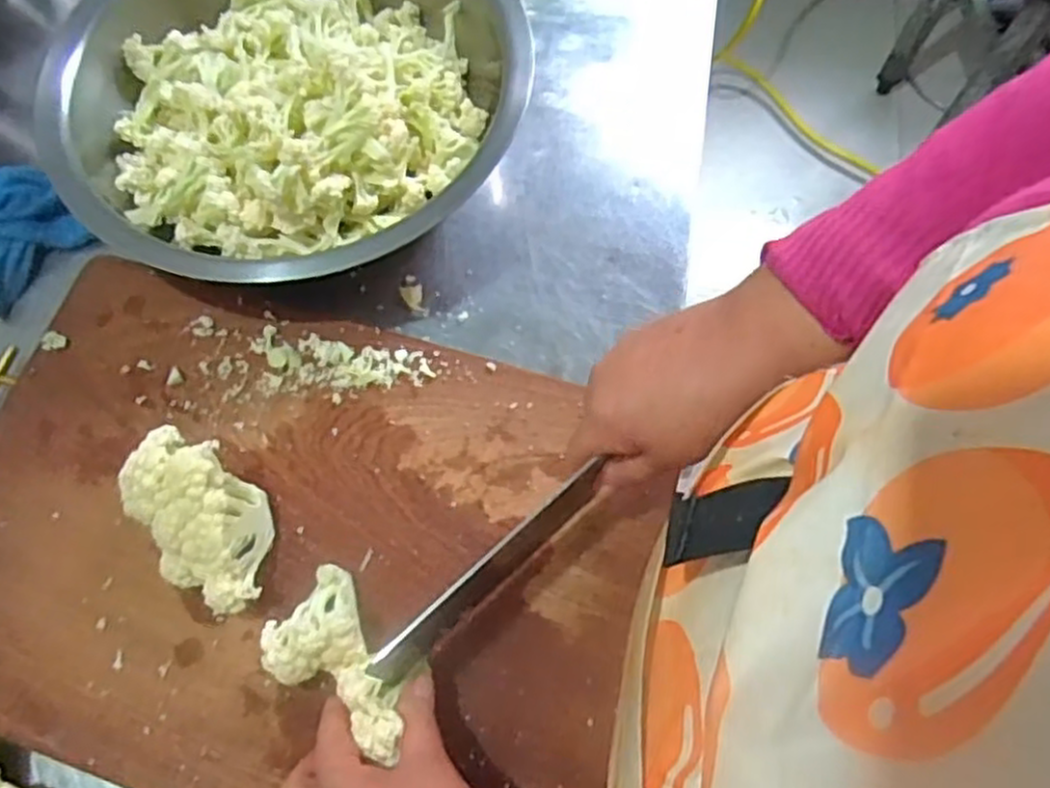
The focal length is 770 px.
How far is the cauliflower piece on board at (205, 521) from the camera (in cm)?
48.3
